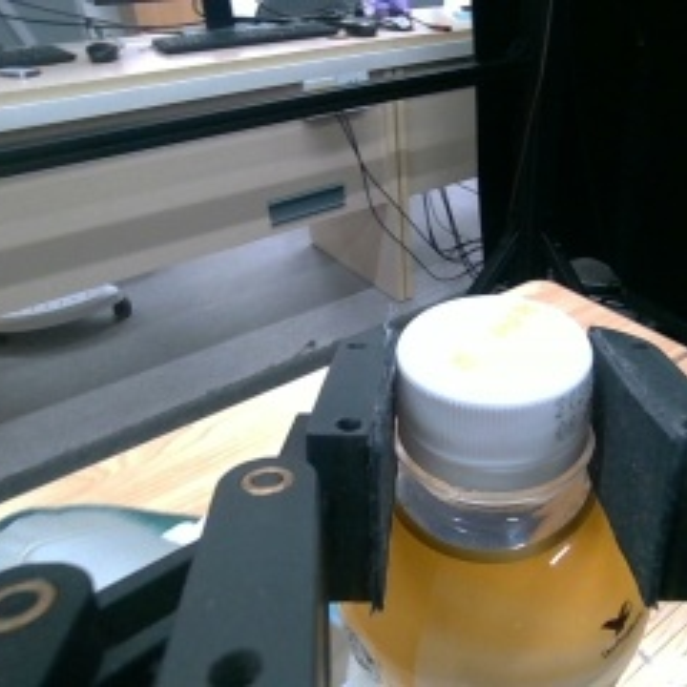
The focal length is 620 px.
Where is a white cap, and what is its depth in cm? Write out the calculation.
Location: (490, 350)
Opposite edges: (399, 393), (588, 393)
Apparent size = 588 − 399 = 189 px
True size ≈ 2.4 cm
Depth = focal length × true size / apparent size = 620 × 2.4 / 189 = 7.9 cm
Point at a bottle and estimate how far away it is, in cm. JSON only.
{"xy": [513, 599], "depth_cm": 8.2}
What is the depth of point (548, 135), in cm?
148.0
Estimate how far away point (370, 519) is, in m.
0.07
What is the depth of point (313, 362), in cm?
167.0
